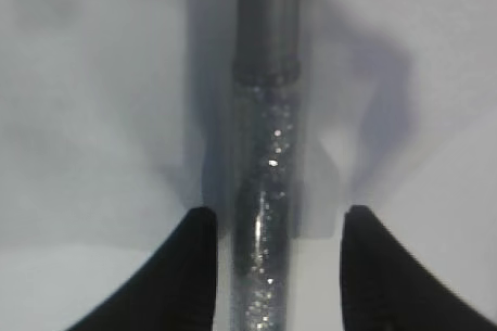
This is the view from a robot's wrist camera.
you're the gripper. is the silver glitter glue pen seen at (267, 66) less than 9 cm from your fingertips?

yes

